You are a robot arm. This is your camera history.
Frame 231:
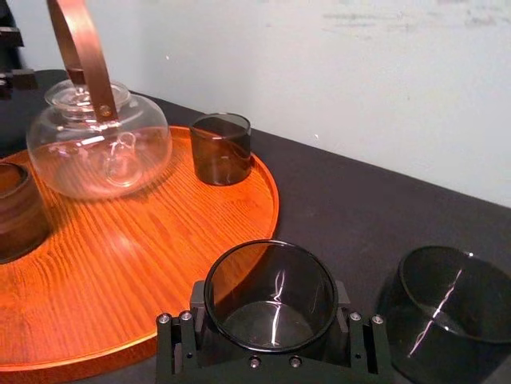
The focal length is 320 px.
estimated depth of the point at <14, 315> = 216 millimeters
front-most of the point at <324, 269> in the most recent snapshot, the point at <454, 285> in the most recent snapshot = The point at <324, 269> in the most recent snapshot
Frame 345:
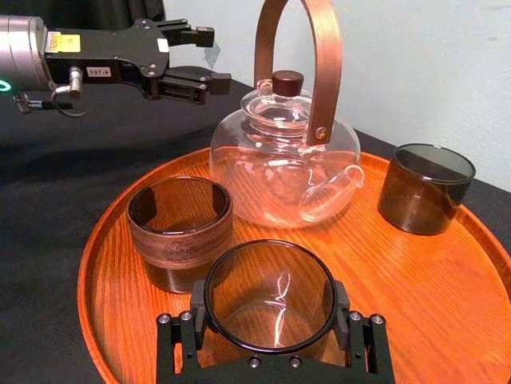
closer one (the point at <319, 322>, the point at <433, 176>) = The point at <319, 322>
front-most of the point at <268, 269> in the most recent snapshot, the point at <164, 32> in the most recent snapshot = The point at <268, 269> in the most recent snapshot
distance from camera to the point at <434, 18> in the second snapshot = 360 millimeters
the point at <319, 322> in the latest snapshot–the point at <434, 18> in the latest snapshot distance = 373 millimeters
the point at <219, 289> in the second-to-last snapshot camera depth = 179 millimeters
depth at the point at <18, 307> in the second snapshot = 216 millimeters
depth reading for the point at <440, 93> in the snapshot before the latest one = 329 millimeters
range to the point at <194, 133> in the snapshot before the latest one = 330 millimeters
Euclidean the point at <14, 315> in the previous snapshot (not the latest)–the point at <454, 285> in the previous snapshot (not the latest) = 297 millimeters
